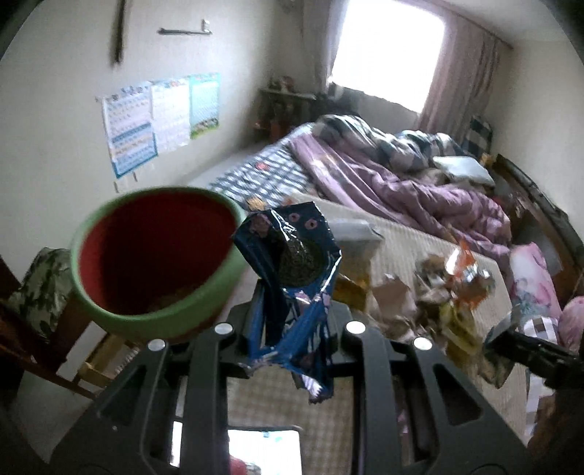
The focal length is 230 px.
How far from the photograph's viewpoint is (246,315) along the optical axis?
89 mm

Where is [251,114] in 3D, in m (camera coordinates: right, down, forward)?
(-0.456, -1.326, 2.346)

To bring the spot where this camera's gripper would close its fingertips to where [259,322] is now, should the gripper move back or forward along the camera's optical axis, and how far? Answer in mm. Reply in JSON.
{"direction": "back", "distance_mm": 45}

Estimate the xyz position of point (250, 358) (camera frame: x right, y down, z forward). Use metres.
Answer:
(-0.014, 0.045, 0.069)

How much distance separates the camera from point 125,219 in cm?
25.8

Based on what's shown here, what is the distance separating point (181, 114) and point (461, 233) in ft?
6.436

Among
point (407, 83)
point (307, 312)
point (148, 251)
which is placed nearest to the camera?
point (307, 312)

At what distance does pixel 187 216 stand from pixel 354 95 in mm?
2634

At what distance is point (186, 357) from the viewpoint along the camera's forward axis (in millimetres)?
68

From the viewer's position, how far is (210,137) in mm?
1848

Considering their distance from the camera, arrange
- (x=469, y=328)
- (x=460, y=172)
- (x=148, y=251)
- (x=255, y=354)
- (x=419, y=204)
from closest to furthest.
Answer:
1. (x=255, y=354)
2. (x=469, y=328)
3. (x=148, y=251)
4. (x=419, y=204)
5. (x=460, y=172)

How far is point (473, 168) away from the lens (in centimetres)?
114.5

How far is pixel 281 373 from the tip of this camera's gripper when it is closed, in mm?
124

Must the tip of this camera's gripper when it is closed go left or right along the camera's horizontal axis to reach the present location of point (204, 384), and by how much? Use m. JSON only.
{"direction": "left", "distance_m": 0.025}

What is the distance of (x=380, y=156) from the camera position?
1.395m

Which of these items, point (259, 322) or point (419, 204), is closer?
point (259, 322)

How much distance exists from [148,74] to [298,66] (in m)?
1.928

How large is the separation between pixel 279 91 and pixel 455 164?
6.791 feet

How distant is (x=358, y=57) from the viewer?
196.1 centimetres

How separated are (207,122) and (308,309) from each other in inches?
79.73

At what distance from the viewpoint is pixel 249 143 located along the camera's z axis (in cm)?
258.1

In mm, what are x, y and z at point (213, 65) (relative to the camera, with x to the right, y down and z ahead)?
(-639, -1353, 1417)

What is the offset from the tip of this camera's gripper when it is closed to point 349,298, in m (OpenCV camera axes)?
(0.072, 0.051, 0.132)

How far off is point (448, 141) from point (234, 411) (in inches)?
77.45

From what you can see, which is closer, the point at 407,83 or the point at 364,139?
the point at 364,139

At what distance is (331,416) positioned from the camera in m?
0.160

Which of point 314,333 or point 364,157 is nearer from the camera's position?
point 314,333
